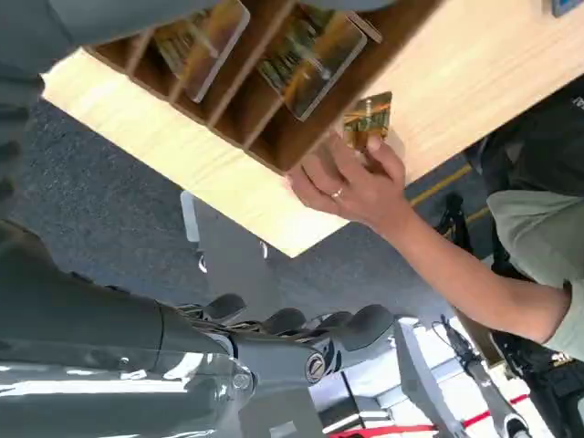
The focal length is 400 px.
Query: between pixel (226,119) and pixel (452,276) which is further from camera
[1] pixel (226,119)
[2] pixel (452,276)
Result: 2
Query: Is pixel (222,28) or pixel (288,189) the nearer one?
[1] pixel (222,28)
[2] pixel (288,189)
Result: 1
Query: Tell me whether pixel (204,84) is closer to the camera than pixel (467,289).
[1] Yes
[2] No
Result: 1
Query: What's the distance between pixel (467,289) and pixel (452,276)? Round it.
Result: 1 inch
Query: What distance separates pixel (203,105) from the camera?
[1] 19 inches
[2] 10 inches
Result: 2
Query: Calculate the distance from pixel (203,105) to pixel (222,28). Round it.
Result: 2 inches
